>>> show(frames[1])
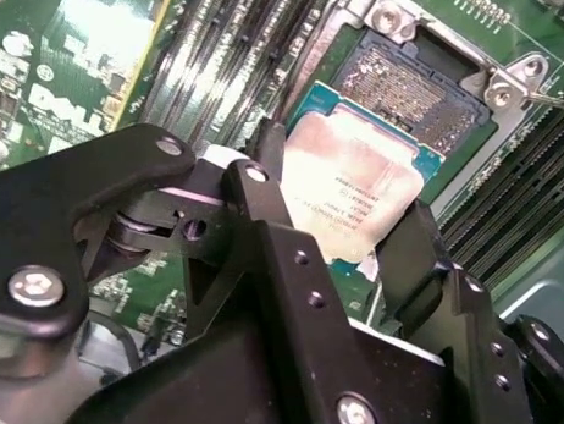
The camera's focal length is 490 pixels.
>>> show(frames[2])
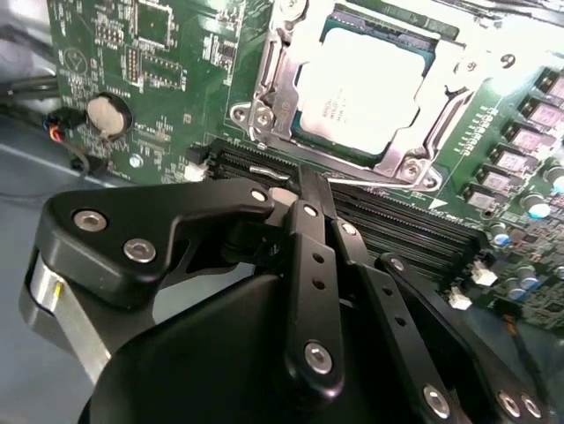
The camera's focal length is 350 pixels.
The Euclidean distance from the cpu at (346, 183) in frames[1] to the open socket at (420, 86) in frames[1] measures 2 inches.
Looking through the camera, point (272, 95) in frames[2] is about 6 inches away.
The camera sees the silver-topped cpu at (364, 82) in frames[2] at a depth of 5 inches.
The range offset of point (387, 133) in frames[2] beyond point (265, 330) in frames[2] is 3 inches.
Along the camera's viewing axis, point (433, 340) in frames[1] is 4 inches out.
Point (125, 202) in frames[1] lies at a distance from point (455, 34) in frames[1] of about 5 inches.
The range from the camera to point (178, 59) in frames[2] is 6 inches.
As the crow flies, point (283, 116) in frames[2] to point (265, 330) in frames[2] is 4 inches.
